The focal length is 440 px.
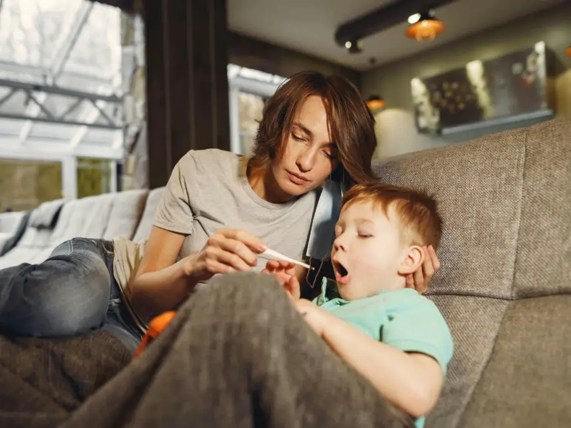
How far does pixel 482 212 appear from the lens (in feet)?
3.55

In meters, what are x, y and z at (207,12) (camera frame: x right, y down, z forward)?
(-0.67, -1.71, 3.75)

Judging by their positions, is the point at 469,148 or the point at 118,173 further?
the point at 118,173

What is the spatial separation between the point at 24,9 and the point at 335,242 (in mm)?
4613

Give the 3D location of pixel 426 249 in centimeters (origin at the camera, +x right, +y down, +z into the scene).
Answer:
(32, 8, 100)

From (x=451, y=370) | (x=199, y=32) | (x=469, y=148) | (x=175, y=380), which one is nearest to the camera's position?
(x=175, y=380)

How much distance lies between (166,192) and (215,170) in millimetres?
164

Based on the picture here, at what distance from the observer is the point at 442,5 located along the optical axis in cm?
412

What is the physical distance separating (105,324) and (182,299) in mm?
210

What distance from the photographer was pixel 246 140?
591 centimetres

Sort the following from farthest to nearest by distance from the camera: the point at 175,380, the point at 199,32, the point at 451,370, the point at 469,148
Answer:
the point at 199,32 > the point at 469,148 > the point at 451,370 > the point at 175,380

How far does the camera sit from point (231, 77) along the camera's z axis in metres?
5.66

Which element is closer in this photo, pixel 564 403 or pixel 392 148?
pixel 564 403

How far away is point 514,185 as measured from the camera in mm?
1049

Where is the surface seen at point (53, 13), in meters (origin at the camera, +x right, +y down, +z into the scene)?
(-2.28, -1.97, 4.34)

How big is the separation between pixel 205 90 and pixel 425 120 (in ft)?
9.74

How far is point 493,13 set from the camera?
4.59 metres

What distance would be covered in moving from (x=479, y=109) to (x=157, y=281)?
185 inches

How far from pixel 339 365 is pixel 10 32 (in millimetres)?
5357

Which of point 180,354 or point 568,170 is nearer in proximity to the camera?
point 180,354

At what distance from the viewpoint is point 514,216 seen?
1.03 m

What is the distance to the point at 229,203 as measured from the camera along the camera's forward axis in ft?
4.40

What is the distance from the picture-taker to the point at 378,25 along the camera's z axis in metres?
4.41
